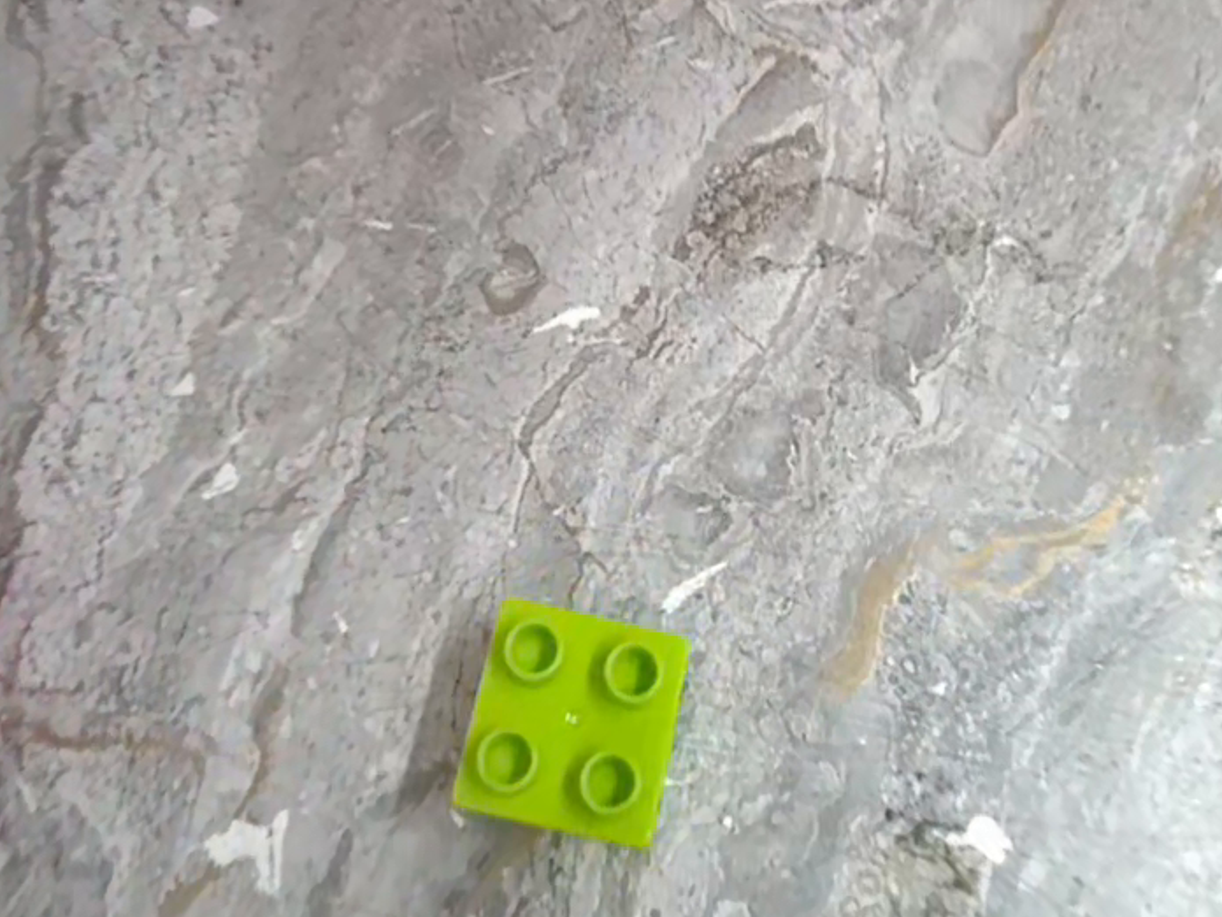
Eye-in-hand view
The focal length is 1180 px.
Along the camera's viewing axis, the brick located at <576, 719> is 193 millimeters out.
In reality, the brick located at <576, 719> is 33 millimeters wide.
